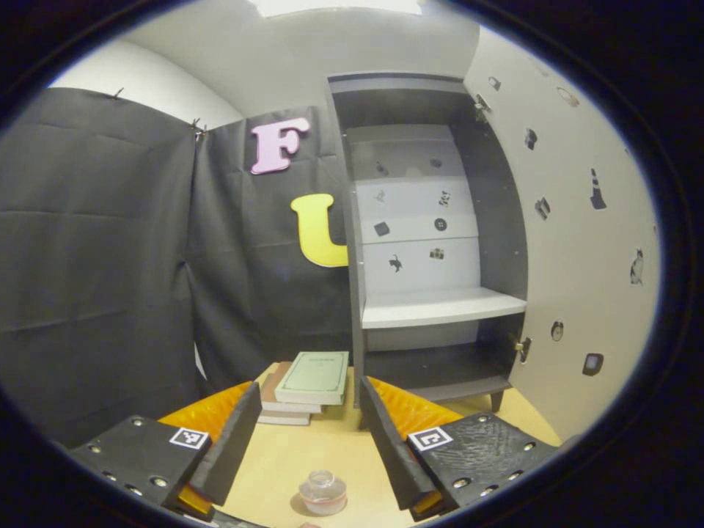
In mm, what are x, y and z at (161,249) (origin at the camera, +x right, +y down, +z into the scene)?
(-756, -72, 713)

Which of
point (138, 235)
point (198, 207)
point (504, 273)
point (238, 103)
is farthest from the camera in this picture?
point (238, 103)

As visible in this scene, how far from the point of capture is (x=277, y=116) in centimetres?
88.2

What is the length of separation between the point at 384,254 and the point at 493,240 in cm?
32.0

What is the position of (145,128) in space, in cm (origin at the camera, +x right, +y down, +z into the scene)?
(-86.3, -71.1, 55.2)

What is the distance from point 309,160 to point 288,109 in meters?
0.393

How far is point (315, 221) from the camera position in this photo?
0.831m

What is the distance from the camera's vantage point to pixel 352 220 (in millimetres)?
394

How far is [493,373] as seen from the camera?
1.420 feet

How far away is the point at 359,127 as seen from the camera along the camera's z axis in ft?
2.191

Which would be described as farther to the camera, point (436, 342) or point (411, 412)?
point (436, 342)

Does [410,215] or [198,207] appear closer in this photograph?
[410,215]

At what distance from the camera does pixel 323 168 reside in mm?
855

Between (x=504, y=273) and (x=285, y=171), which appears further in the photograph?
(x=285, y=171)

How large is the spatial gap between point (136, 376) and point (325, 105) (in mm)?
1534

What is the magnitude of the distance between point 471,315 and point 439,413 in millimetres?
358

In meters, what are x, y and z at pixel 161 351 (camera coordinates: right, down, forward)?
(-0.727, 0.399, 0.631)

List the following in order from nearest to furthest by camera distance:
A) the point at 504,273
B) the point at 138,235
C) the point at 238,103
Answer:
the point at 504,273
the point at 138,235
the point at 238,103

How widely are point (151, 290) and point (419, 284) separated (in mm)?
957

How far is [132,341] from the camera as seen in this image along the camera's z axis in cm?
51.1

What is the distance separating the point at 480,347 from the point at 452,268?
11.47 inches

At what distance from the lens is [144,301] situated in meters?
0.602

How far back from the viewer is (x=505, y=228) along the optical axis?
0.464 metres
